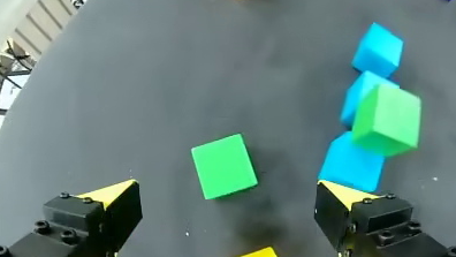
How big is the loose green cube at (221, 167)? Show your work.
Real span ≈ 3.0 cm
Edge pixels: (196, 175), (249, 159)
Span in the image = sqrt((249 - 196)^2 + (175 - 159)^2) = 55 px
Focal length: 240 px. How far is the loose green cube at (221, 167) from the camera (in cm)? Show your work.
Depth = focal length * real span / span in the image = 240 * 3.0 / 55 = 13.1 cm
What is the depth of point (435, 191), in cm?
13.9
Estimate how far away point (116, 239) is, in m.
0.075
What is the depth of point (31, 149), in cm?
16.2
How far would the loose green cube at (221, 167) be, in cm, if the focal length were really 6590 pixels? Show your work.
Depth = focal length * real span / span in the image = 6590 * 3.0 / 55 = 359.5 cm
